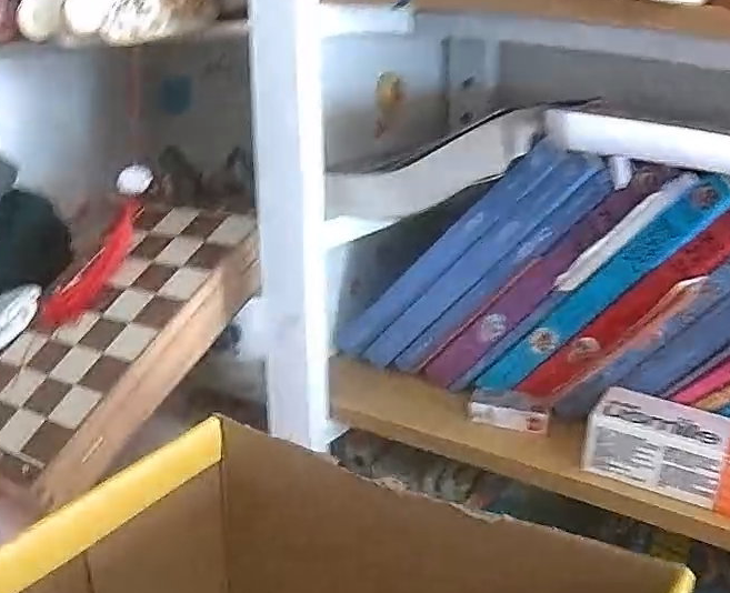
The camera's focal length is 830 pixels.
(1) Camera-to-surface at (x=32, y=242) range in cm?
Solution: 70.2 centimeters.
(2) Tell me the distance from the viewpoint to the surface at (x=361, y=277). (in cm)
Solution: 62.2 centimeters.
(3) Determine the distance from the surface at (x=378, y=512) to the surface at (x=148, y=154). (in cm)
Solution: 71.8 centimeters.
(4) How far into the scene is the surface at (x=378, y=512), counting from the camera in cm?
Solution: 35.9 centimeters.
